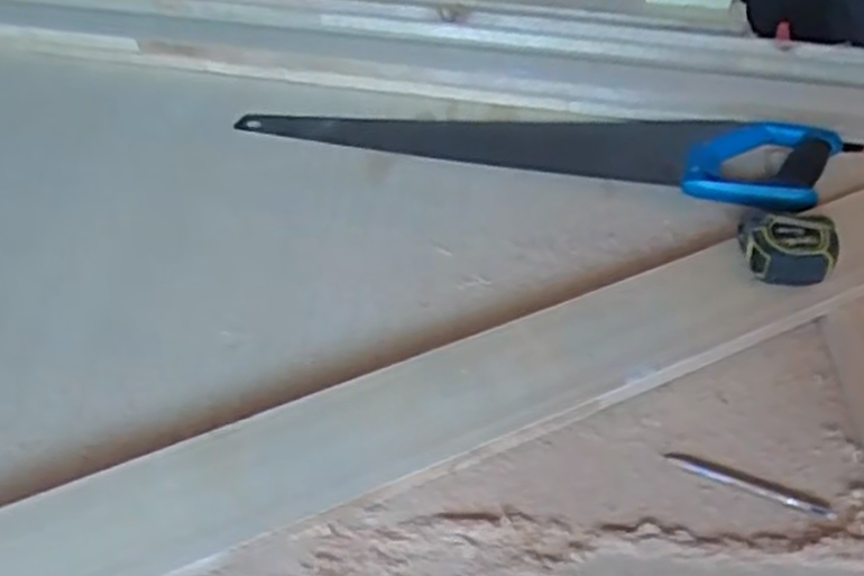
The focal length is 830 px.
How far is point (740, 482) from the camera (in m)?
0.614
